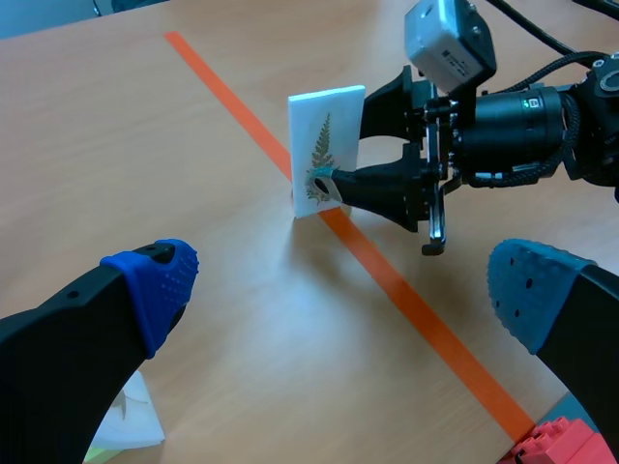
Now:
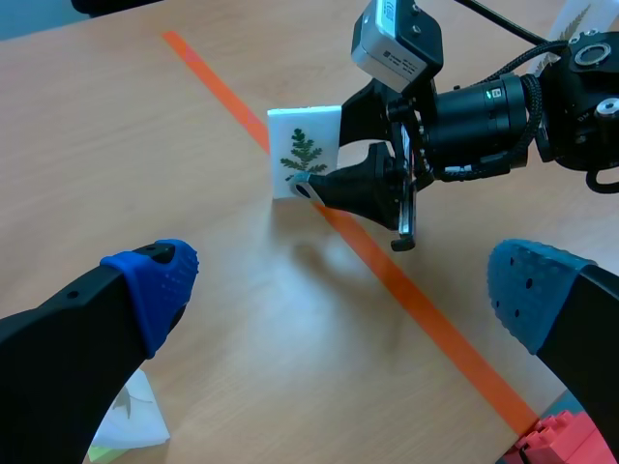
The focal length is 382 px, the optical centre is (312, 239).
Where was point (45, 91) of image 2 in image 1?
[47, 89]
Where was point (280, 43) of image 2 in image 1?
[283, 45]
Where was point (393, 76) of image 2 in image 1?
moved
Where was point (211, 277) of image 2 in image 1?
[211, 279]
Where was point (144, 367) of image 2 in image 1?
[142, 368]
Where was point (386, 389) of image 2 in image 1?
[384, 393]
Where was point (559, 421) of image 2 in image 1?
[555, 428]
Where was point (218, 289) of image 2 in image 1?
[217, 290]
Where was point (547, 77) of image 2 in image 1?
moved
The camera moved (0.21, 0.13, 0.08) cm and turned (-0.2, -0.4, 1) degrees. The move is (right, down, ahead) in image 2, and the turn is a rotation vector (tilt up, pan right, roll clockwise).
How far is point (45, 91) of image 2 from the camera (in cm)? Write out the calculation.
Same point in image 1: (47, 89)
Lens distortion: small
Corrected for the turn = (47, 89) rotated by (0.2, 0.4, -1) degrees = (48, 93)
Shift in x = 48 - 45 = 3 px, too small to triangulate
Estimated depth ~ 42.2 cm
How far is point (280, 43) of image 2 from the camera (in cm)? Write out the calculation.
Same point in image 1: (283, 45)
Lens distortion: small
Corrected for the turn = (283, 45) rotated by (0.2, 0.4, -1) degrees = (282, 44)
Shift in x = 282 - 280 = 2 px, too small to triangulate
Estimated depth ~ 48.0 cm
